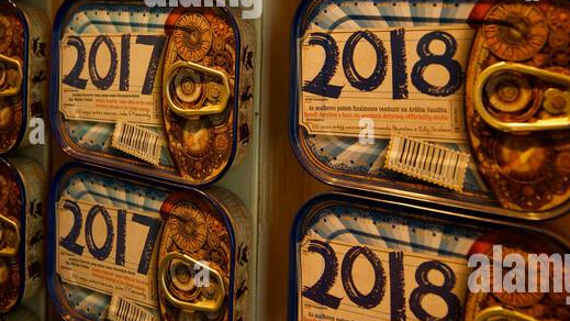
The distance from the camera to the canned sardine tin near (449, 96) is ten inches.
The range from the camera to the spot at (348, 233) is eleven inches.
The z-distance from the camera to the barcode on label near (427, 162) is ten inches.
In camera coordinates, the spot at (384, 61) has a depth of eleven inches.
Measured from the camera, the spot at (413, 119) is ten inches away.
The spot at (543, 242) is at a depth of ten inches.
